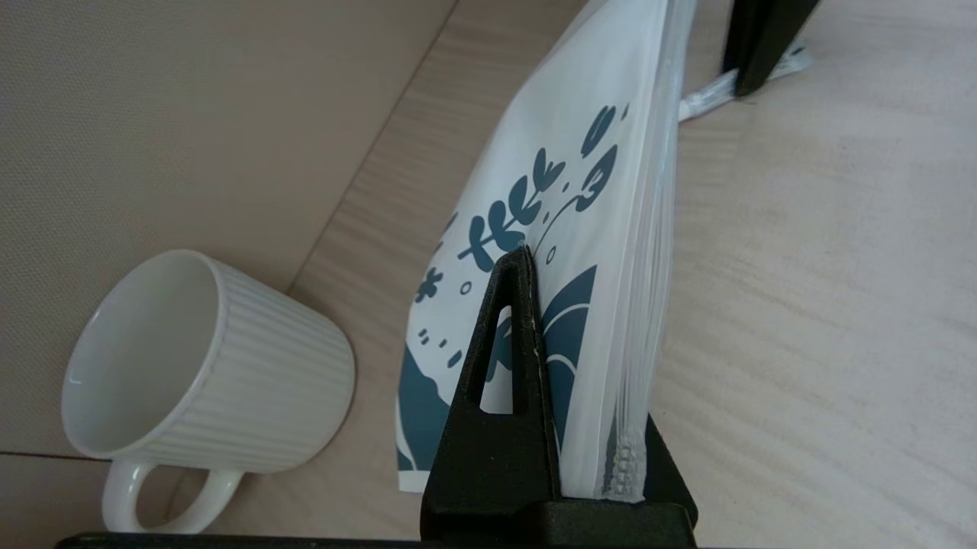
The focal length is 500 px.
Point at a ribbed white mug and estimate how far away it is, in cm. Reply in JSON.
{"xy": [206, 367], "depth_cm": 19.7}
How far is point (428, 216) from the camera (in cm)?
30.9
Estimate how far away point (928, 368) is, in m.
0.186
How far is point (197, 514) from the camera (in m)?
0.241
